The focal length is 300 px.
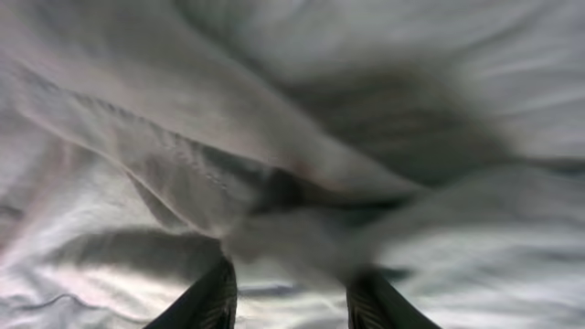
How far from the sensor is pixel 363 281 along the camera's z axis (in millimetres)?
76

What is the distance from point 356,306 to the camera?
0.08 meters

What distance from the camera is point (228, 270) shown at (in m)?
0.09

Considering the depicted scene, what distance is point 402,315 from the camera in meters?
0.06

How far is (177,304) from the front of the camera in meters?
0.06

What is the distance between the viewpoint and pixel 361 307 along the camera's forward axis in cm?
7.6
